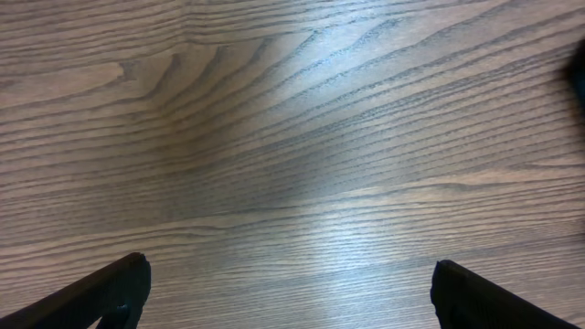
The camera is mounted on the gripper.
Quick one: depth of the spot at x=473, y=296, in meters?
0.074 m
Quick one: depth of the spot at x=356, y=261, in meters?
0.255 m
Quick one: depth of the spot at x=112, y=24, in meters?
0.190 m
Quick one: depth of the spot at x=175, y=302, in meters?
0.261 m
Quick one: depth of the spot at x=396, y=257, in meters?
0.255 m
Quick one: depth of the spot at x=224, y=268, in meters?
0.252 m
